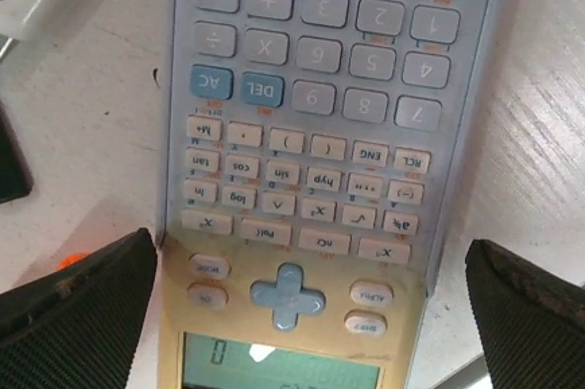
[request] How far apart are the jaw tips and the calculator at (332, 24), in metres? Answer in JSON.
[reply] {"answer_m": 0.063}
